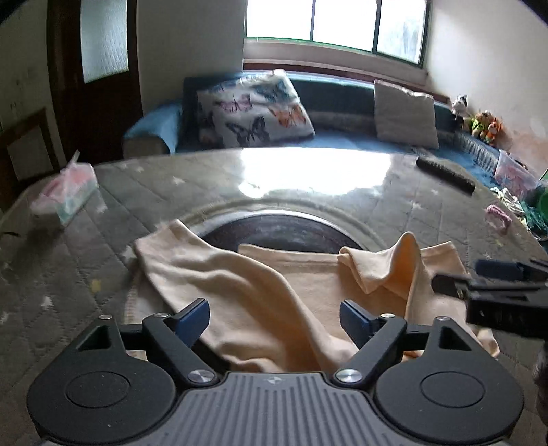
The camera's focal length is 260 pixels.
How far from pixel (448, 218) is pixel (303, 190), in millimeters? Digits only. 261
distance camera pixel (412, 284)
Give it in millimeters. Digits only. 206
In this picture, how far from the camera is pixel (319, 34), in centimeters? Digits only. 191.2
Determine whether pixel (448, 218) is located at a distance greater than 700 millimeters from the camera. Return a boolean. false
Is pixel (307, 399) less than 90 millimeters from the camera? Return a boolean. true
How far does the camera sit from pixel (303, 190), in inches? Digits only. 15.5
